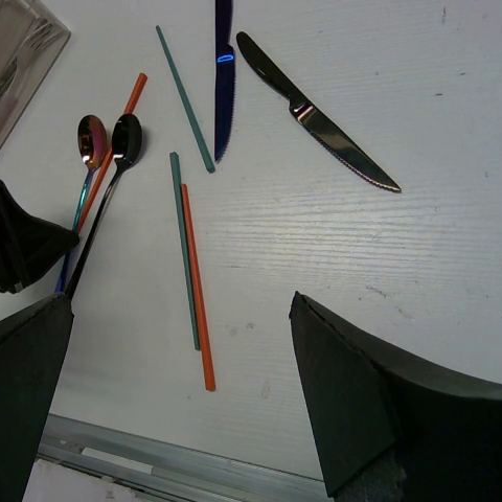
Prompt: Where along the depth axis is the dark knife at pixel (318, 115), counting from the camera?
Response: 34 cm.

Prompt: Fingertips: closer than 50 cm to the green chopstick? True or false?
Response: true

Prompt: Should the end effector go left or right so it's aligned with the dark knife at pixel (318, 115)?
Response: Going by the photo, right.

Prompt: gripper to the blue knife at pixel (224, 84): go left or go right?
Response: I'd say right.

